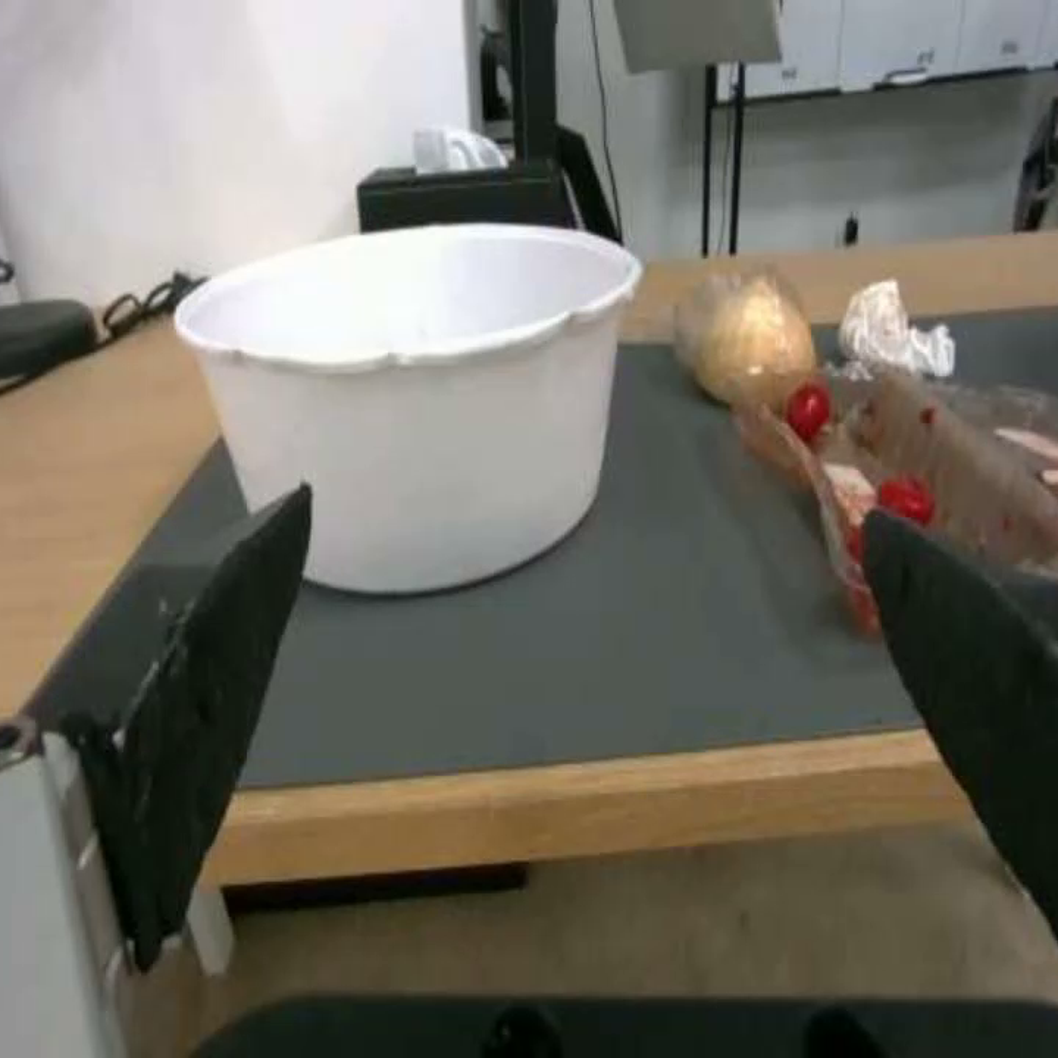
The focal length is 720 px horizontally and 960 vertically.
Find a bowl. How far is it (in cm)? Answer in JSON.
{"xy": [412, 413], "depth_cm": 28.8}
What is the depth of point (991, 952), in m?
1.043
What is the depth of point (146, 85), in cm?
79.3
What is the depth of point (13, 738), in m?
0.075
